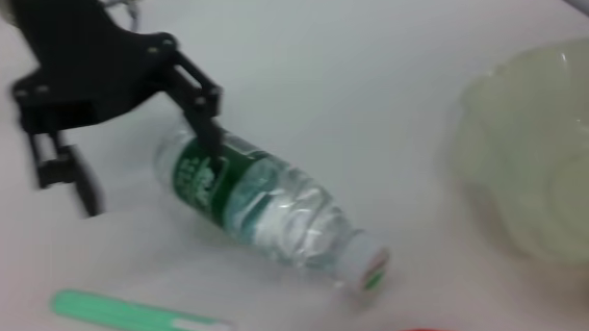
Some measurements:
how long is the thing, the bottle
A. 0.255m
B. 0.177m
B. 0.177m
Could you tell me the width of the bottle?
A. 0.027m
B. 0.056m
B. 0.056m
Tell me the distance from the viewpoint to the bottle.
A. 0.183m
B. 0.086m
C. 0.389m
C. 0.389m
